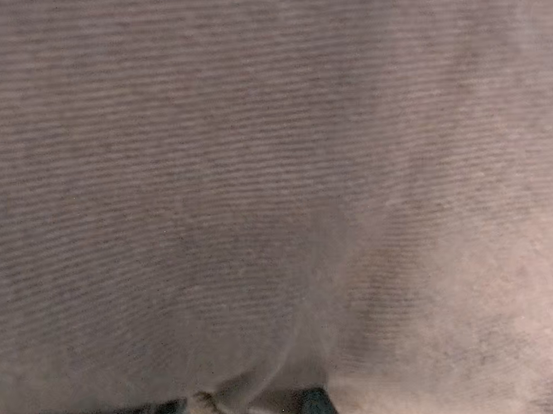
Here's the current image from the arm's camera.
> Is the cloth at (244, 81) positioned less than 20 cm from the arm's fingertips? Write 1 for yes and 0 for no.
1
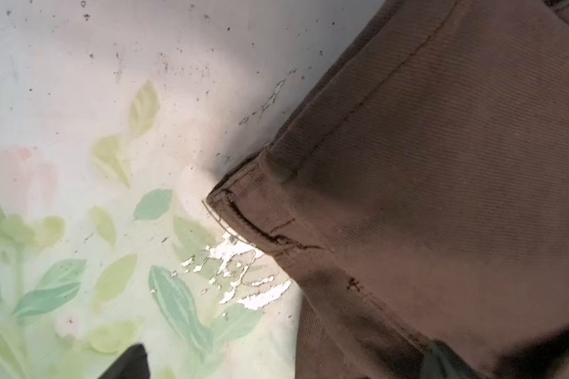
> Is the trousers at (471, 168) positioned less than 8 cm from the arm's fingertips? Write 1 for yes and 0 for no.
0
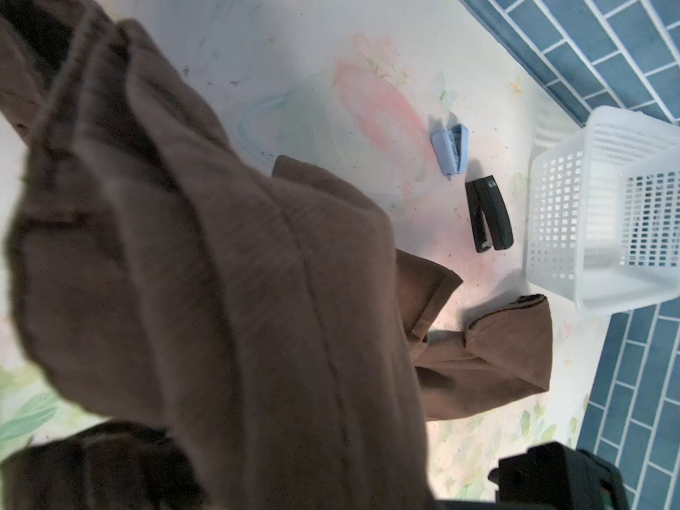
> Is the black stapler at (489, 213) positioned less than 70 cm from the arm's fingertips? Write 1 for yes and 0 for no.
1
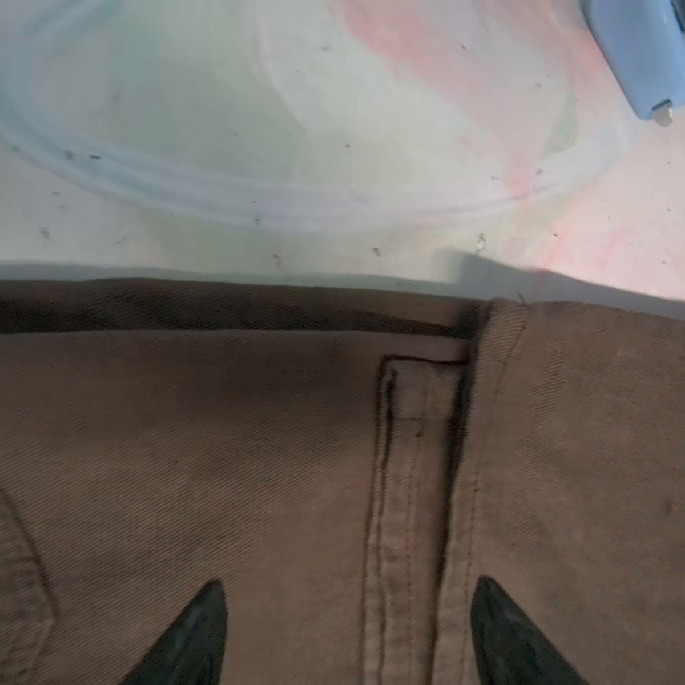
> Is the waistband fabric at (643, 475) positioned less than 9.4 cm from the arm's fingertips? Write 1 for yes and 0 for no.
0
